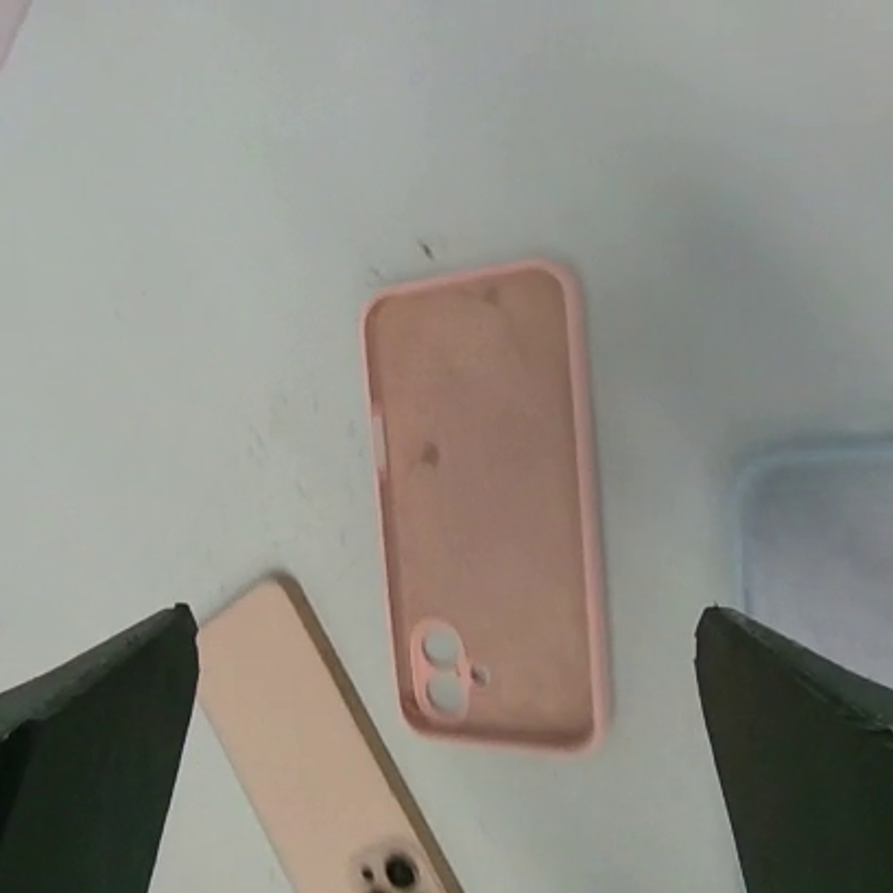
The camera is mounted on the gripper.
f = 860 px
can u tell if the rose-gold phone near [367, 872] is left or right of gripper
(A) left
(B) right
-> (A) left
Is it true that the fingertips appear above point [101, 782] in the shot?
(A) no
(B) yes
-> (B) yes
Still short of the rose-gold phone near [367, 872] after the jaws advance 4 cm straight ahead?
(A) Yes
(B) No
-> (B) No
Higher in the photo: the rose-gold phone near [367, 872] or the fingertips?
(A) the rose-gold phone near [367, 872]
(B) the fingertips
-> (B) the fingertips
